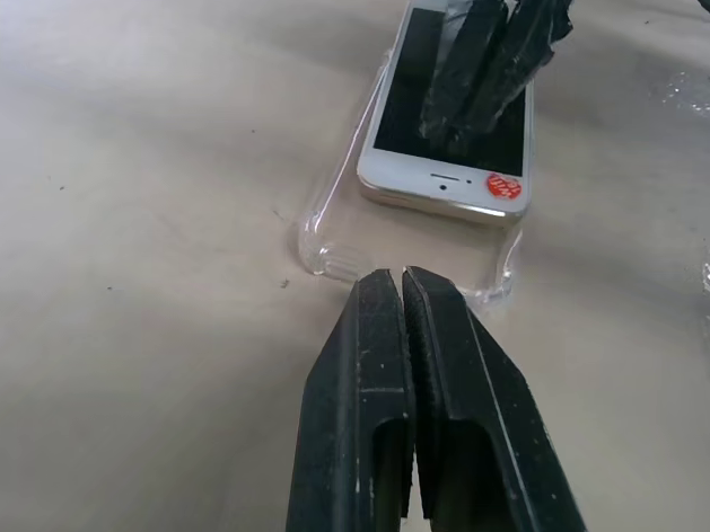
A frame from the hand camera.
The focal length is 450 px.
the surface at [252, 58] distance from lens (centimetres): 17.3
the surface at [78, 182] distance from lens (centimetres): 12.9
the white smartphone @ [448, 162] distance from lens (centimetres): 14.1
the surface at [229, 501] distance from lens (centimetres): 8.7
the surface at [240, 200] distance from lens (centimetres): 13.3
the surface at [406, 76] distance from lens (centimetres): 16.4
